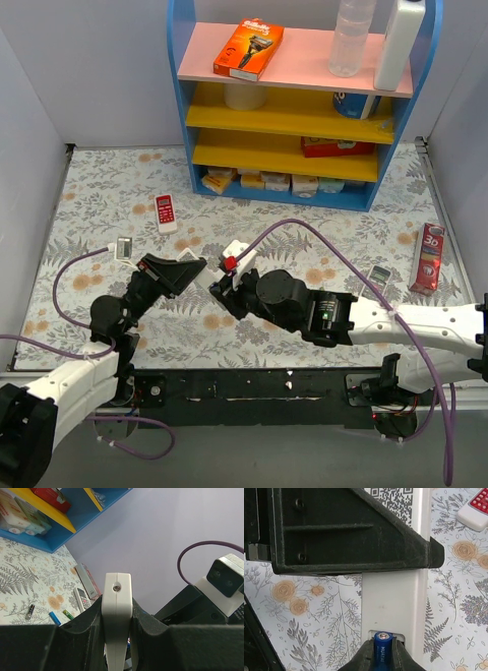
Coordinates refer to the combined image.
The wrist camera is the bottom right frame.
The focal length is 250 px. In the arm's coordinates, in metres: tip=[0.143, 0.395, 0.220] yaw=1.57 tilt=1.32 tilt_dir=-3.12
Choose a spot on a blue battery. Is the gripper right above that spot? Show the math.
Blue battery: at (382, 662)
Where the gripper would land: (383, 646)
Gap right in the image ≈ 0.000 m
Gap up in the image ≈ -0.011 m
Image right, in the arm's axes = (cos(yaw), sin(yaw)) = (cos(1.57), sin(1.57)) = (0.001, 1.000)
Image up, in the arm's axes = (-sin(yaw), cos(yaw)) = (-1.000, 0.001)
Move = gap right × image right + gap up × image up = 0.000 × (0.001, 1.000) + (-0.011) × (-1.000, 0.001) = (0.011, 0.000) m
New position = tip + move = (0.143, 0.395) + (0.011, 0.000) = (0.154, 0.395) m
Length of the move = √(0.011² + 0.000²) = 0.011 m
Lined up (within 0.02 m)? 0.011 < 0.02, so yes
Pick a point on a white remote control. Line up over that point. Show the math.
White remote control: at (395, 605)
Where the gripper would land: (383, 646)
Gap right in the image ≈ 0.008 m
Gap up in the image ≈ 0.018 m
Image right, in the arm's axes = (cos(yaw), sin(yaw)) = (cos(1.57), sin(1.57)) = (0.001, 1.000)
Image up, in the arm's axes = (-sin(yaw), cos(yaw)) = (-1.000, 0.001)
Move = gap right × image right + gap up × image up = 0.008 × (0.001, 1.000) + 0.018 × (-1.000, 0.001) = (-0.018, 0.008) m
New position = tip + move = (0.143, 0.395) + (-0.018, 0.008) = (0.125, 0.403) m
Length of the move = √((-0.018)² + 0.008²) = 0.01970 m
Lined up before the move (within 0.02 m)? 0.01970 < 0.02, so yes
